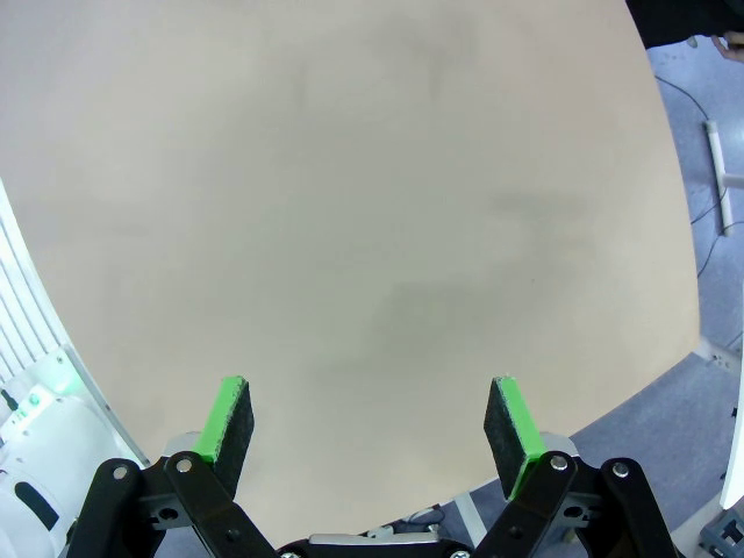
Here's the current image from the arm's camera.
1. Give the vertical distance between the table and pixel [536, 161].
Measured up from the table, pixel [536, 161] is at 0.0 cm.
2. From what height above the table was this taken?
The camera is 31.1 cm above the table.
